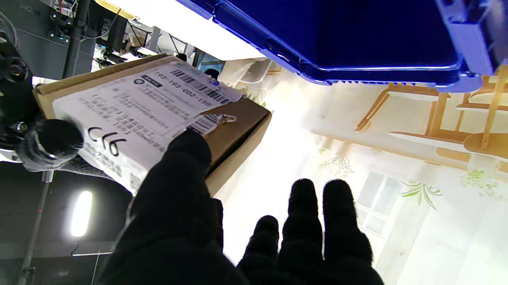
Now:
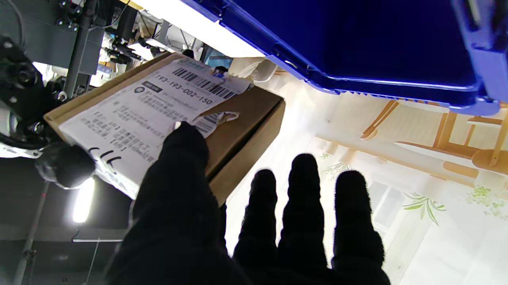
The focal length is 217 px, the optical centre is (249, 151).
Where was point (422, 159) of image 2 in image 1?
[416, 147]
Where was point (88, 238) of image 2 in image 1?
[88, 252]
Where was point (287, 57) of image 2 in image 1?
[279, 51]
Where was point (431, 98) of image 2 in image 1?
[419, 79]
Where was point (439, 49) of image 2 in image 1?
[423, 33]
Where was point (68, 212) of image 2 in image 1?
[65, 226]
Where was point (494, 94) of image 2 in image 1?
[474, 68]
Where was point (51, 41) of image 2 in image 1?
[43, 53]
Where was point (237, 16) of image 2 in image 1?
[229, 12]
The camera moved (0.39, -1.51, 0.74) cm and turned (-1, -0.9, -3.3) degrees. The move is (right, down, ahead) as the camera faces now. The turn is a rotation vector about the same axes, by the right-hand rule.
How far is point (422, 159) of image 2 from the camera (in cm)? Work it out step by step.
In image 1: (416, 147)
Lens distortion: small
With the camera's turn undone = (416, 147) rotated by (1, 0.9, 3.3) degrees = (422, 153)
Parallax in y = 153 - 159 = -6 px, too small to triangulate
Depth ≈ 53.6 cm
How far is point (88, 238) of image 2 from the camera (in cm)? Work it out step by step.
In image 1: (88, 252)
Lens distortion: small
With the camera's turn undone = (88, 252) rotated by (1, 0.9, 3.3) degrees = (89, 237)
Parallax in x = 89 - 88 = 1 px, too small to triangulate
Depth ≈ 277.2 cm
